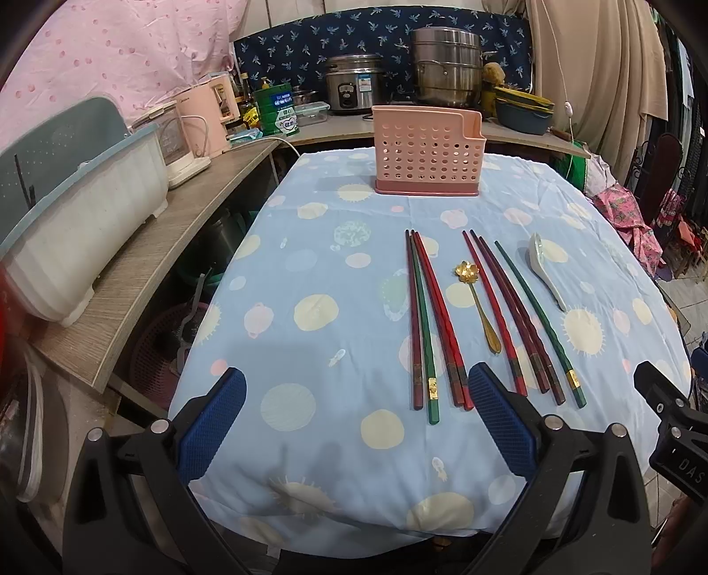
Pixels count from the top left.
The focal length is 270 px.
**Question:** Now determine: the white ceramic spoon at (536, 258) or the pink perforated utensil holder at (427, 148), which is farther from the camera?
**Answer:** The pink perforated utensil holder

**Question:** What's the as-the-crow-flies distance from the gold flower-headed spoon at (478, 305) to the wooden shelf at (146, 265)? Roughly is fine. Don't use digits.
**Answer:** Seventeen inches

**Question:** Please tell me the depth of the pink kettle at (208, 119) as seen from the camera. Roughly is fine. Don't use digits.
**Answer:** Twenty-three inches

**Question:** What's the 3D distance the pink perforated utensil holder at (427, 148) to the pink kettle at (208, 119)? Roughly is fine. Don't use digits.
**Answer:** Twenty-five inches

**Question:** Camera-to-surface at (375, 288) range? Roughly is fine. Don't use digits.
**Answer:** Twelve inches

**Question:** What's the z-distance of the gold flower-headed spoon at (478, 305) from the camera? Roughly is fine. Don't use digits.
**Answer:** Ten inches

